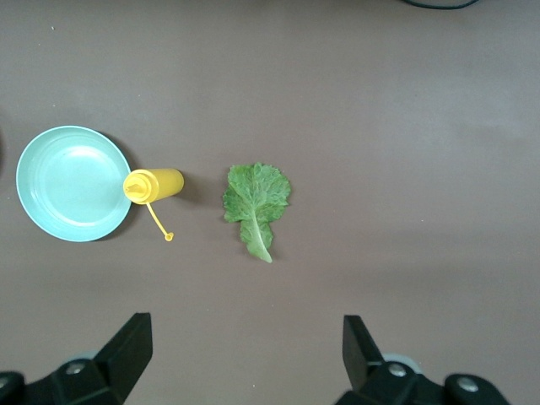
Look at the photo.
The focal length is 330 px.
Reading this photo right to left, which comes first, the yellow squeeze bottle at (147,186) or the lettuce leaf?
the lettuce leaf
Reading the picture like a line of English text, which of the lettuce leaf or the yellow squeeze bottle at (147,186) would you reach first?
the yellow squeeze bottle
